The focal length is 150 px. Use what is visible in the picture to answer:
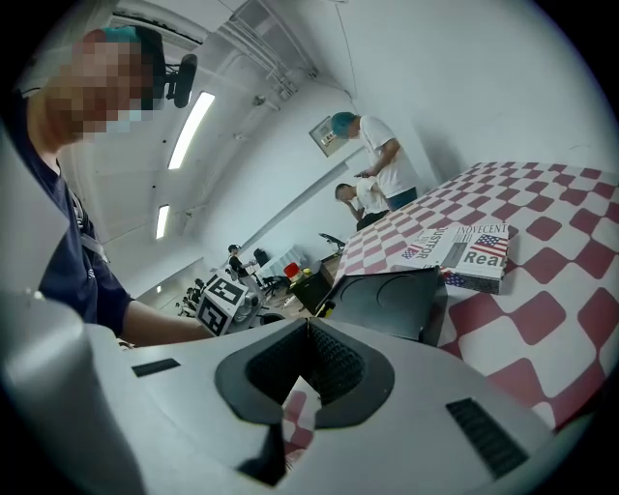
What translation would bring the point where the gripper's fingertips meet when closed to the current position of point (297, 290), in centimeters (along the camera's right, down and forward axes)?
(-13.0, 46.8, 155.5)

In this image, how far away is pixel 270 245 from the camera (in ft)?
11.507

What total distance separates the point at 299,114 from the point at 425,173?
2.238 meters

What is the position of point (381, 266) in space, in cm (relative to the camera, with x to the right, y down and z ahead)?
(24.1, 6.8, 45.4)

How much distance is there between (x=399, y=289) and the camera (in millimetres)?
237

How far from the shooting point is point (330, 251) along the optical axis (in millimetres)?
3090

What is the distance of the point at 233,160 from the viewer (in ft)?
9.075

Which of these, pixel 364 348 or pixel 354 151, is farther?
pixel 354 151

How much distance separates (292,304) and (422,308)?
243.2cm

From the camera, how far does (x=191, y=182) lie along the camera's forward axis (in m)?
2.629

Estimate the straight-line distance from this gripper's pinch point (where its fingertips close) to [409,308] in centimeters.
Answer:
18.9

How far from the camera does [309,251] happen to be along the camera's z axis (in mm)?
3253

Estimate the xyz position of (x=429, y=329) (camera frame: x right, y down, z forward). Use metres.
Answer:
(0.157, 0.108, 0.142)

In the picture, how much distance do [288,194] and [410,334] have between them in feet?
9.527

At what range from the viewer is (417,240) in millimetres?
374

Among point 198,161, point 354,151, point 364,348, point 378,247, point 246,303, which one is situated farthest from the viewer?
point 198,161

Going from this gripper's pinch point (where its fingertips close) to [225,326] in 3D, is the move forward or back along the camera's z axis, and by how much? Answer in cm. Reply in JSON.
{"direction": "forward", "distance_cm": 8.2}

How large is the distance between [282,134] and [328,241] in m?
2.256

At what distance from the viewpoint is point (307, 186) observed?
8.528 feet

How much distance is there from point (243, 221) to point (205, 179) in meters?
1.406

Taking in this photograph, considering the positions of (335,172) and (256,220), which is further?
(256,220)

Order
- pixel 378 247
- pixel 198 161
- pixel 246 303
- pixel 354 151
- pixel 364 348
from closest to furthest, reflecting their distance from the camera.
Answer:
1. pixel 364 348
2. pixel 246 303
3. pixel 378 247
4. pixel 354 151
5. pixel 198 161

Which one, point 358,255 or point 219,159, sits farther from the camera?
point 219,159

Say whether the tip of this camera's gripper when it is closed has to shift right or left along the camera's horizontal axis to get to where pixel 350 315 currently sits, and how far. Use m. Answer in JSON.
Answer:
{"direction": "right", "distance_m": 0.089}

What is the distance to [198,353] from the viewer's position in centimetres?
4.8

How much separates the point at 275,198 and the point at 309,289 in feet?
6.754

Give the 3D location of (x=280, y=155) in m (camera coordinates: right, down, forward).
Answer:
(-0.549, -1.718, 2.472)
